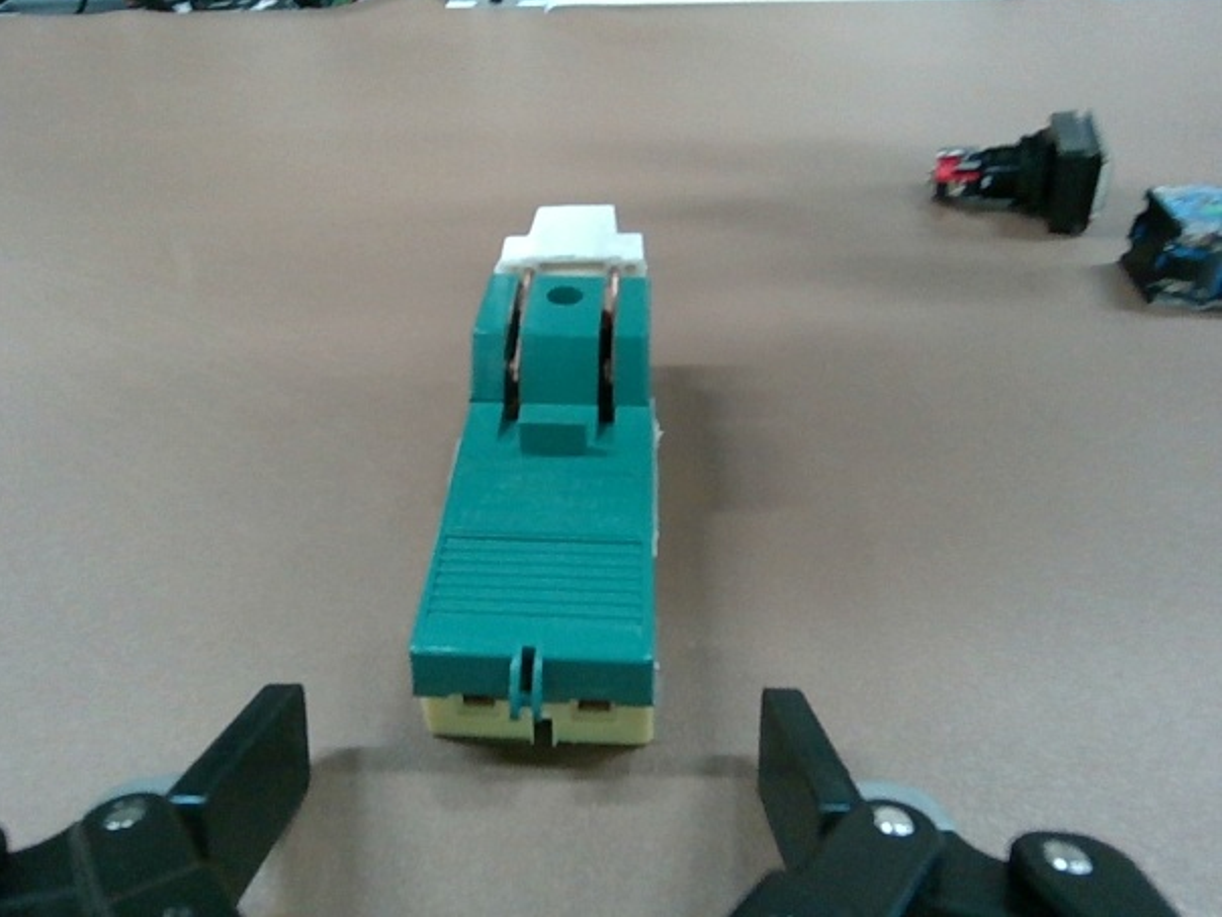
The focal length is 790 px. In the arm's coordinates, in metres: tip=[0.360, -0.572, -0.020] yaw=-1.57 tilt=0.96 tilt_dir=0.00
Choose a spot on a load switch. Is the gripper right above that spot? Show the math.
Load switch: at (545, 535)
Where the gripper would land: (531, 736)
Offset right in the image ~ 0.005 m
Offset up in the image ~ 0.021 m
Image right, in the arm's axes = (cos(yaw), sin(yaw)) = (cos(-1.57), sin(-1.57)) = (0.001, -1.000)
Image up, in the arm's axes = (-sin(yaw), cos(yaw)) = (1.000, 0.001)
Move = offset right * image right + offset up * image up = 0.005 * (0.001, -1.000) + 0.021 * (1.000, 0.001) = (0.021, -0.005) m
Target = tip + move = (0.360, -0.572) + (0.021, -0.005) = (0.381, -0.577) m
Distance to move = sqrt(0.021**2 + (-0.005)**2) = 0.022 m
Lined up (within 0.02 m)? 0.022 >= 0.02, so no
